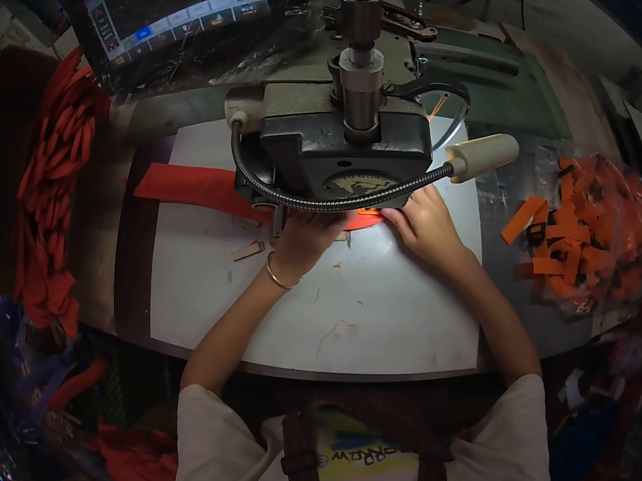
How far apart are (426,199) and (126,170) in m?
0.58

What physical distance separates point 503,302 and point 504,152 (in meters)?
0.23

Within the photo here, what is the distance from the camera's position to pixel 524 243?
34.4 cm

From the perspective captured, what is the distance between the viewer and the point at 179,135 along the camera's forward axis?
437 mm

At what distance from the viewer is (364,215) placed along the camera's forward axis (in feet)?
1.16

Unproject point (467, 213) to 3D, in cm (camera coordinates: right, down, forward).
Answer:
(21.7, -3.9, 35.0)

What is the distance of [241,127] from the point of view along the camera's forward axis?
0.17 meters

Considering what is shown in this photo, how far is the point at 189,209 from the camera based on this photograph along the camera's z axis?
40.7cm

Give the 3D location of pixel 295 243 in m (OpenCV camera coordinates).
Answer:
(-0.029, 0.003, 0.307)

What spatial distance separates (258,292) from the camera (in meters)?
0.33

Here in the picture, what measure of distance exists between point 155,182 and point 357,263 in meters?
0.37

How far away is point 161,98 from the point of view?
46.1 centimetres

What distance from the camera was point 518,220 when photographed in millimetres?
330

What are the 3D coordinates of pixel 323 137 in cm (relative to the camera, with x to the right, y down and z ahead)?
(0.1, -5.9, 14.5)

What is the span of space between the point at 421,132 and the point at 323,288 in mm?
264

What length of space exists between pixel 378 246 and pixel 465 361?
218 millimetres

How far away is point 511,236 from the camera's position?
33.4 cm
